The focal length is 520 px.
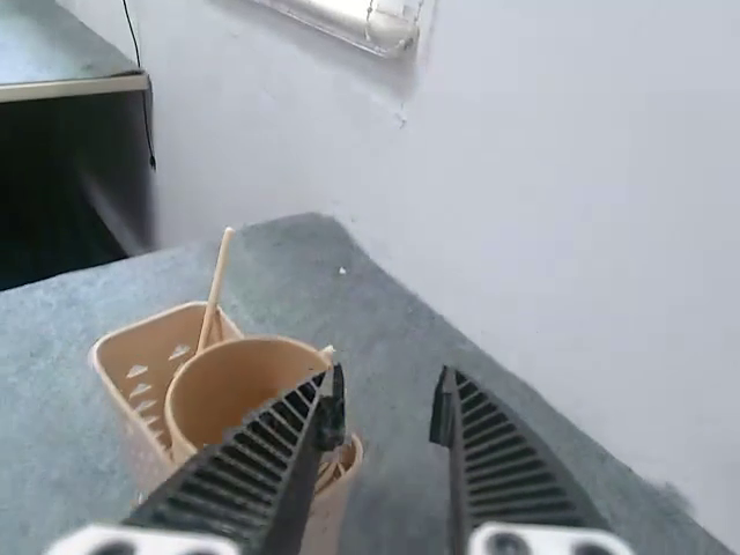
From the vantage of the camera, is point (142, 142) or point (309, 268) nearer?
point (309, 268)

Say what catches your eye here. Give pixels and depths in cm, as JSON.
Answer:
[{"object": "basket", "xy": [133, 370], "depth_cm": 29.9}, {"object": "cups", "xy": [237, 387], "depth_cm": 24.6}]

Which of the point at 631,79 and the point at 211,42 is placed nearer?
the point at 631,79

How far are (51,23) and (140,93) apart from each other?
0.398 meters

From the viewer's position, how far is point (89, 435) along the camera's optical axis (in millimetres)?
408

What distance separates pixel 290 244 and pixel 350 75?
0.685ft

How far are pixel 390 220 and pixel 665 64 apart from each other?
1.056ft

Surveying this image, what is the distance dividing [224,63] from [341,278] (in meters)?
0.420

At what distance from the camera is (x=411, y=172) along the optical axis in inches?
21.73

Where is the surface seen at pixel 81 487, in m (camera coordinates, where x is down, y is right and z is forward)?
(0.150, -0.216, 0.375)

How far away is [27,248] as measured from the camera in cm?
122.7

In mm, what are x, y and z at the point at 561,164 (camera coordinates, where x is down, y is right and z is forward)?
(-91, 144, 418)

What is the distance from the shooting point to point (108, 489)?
0.377 meters

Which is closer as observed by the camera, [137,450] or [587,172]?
[137,450]

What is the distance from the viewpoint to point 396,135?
0.553 meters

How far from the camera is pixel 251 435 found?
0.326ft

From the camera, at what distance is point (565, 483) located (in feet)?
0.288

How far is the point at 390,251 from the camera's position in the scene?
61.8 centimetres
